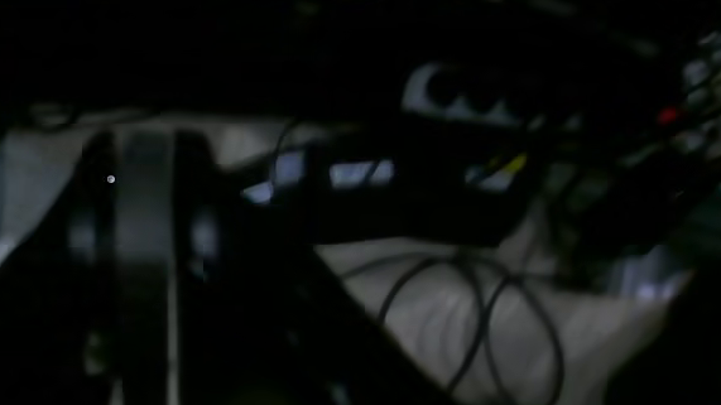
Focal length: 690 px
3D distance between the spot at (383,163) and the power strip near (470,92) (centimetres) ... 11.6
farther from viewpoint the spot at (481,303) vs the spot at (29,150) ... spot at (481,303)
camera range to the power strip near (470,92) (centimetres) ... 75.3
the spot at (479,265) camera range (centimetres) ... 93.8
